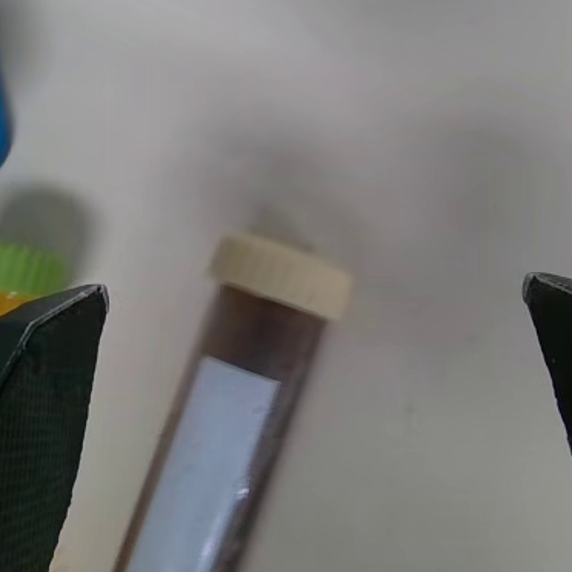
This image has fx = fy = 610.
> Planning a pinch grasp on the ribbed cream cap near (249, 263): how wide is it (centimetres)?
~1.3 centimeters
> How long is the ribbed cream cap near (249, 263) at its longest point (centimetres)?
~3.4 centimeters
